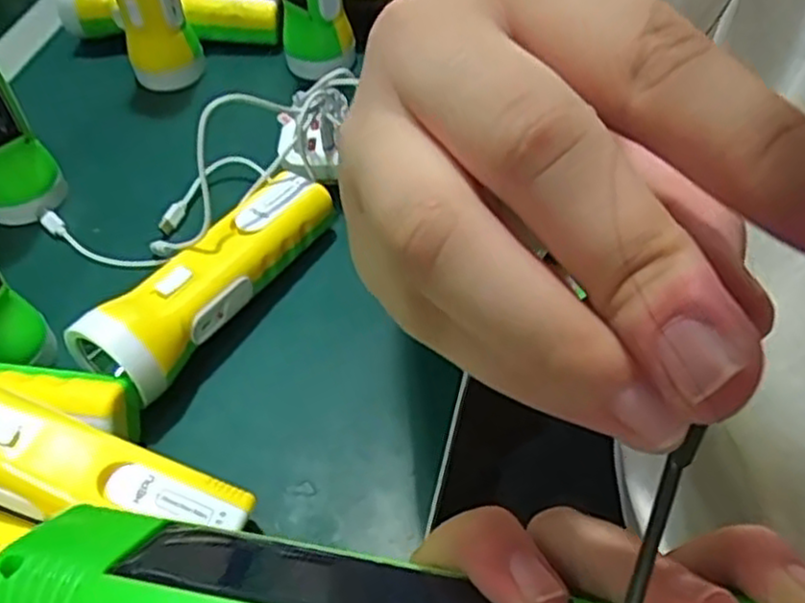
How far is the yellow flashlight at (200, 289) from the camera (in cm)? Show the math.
Edges: (85, 369), (328, 190)
Real size: about 16.6 cm
Size in pixels = sqrt((328 - 85)^2 + (369 - 190)^2) = 302 px
Focal length: about 740 px
Depth = focal length * real size / size in pixels = 740 * 16.6 / 302 = 40.7 cm
